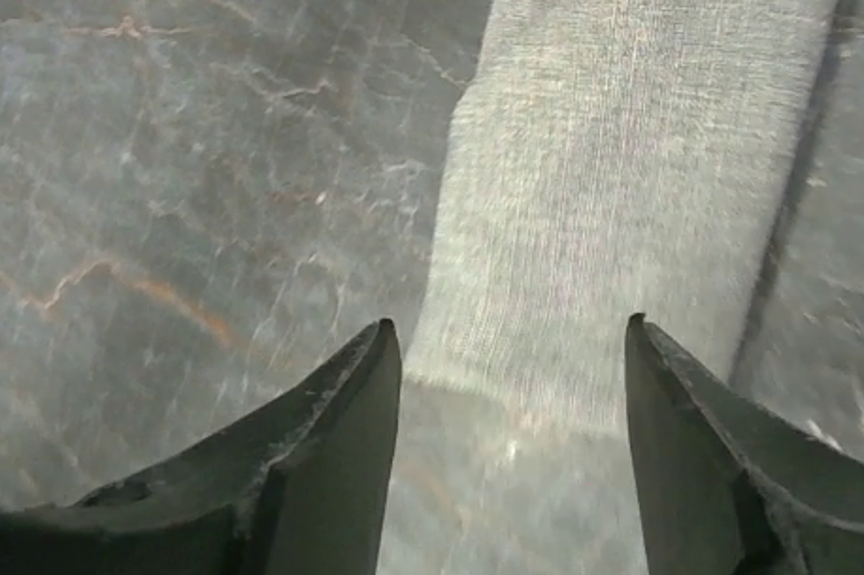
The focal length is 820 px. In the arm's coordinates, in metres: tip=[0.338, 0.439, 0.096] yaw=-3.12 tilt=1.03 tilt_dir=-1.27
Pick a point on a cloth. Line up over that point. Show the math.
Cloth: pixel (632, 102)
Where the gripper would land: (642, 331)
Error right in the image ≈ 0.006 m
Error up in the image ≈ 0.057 m
Image right, in the arm's axes = (cos(yaw), sin(yaw)) = (cos(-3.12), sin(-3.12)) = (-1.000, -0.022)
Image up, in the arm's axes = (-sin(yaw), cos(yaw)) = (0.022, -1.000)
Move = error right × image right + error up × image up = 0.006 × (-1.000, -0.022) + 0.057 × (0.022, -1.000) = (-0.005, -0.057) m
Goal = tip + move = (0.338, 0.439) + (-0.005, -0.057) = (0.333, 0.382) m
Distance to move = √((-0.005)² + (-0.057)²) = 0.057 m
Lined up to begin with (within 0.02 m)? 0.057 ≥ 0.02, so no
